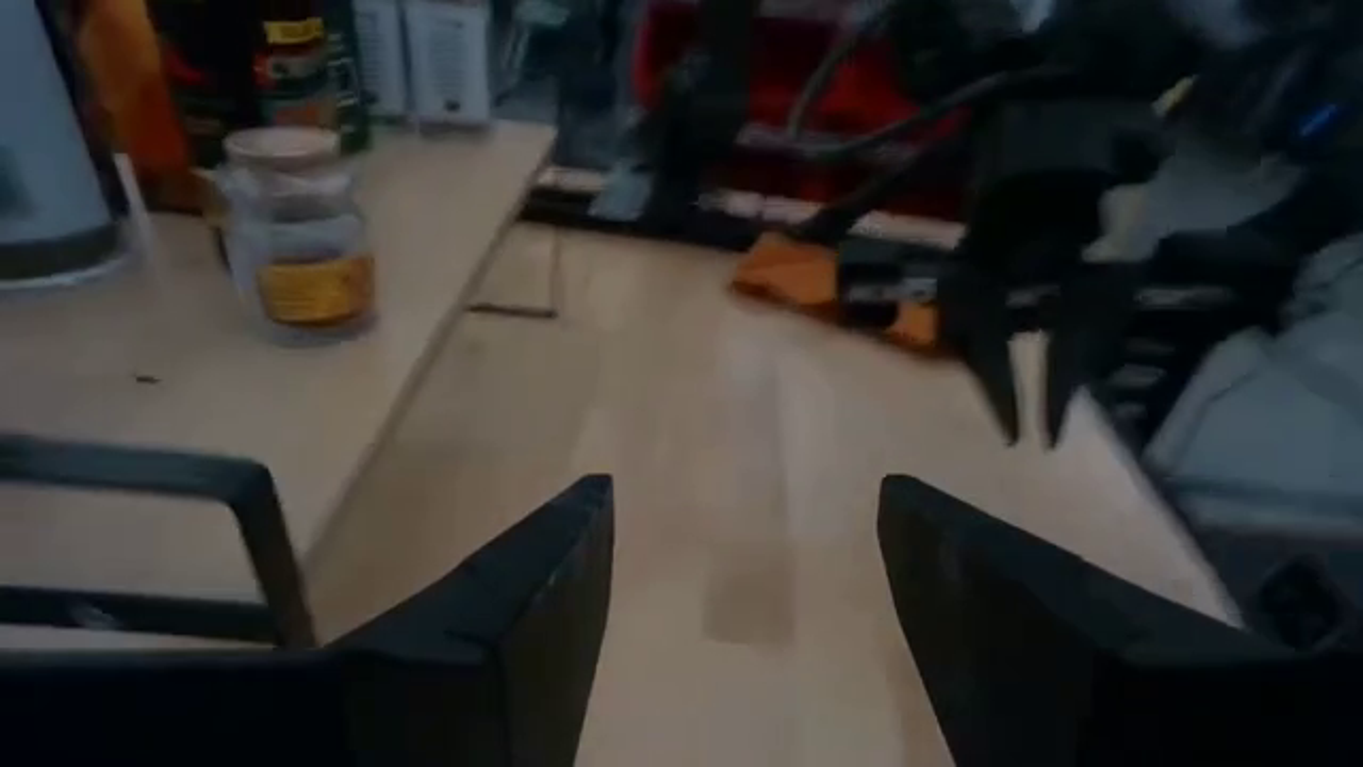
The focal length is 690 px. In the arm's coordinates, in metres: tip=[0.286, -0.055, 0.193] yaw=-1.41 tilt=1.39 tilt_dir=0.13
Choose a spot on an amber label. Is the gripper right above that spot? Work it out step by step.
Amber label: pixel (318, 288)
Where the gripper would land: below the image
Error right in the image ~ -0.121 m
Error up in the image ~ 0.113 m
Image right, in the arm's axes = (cos(yaw), sin(yaw)) = (cos(-1.41), sin(-1.41)) = (0.160, -0.987)
Image up, in the arm's axes = (-sin(yaw), cos(yaw)) = (0.987, 0.160)
Move = error right * image right + error up * image up = -0.121 * (0.160, -0.987) + 0.113 * (0.987, 0.160) = (0.092, 0.138) m
New position = tip + move = (0.286, -0.055) + (0.092, 0.138) = (0.378, 0.083) m
Length of the move = sqrt(0.092**2 + 0.138**2) = 0.166 m
Lined up (within 0.02 m)? 0.166 >= 0.02, so no
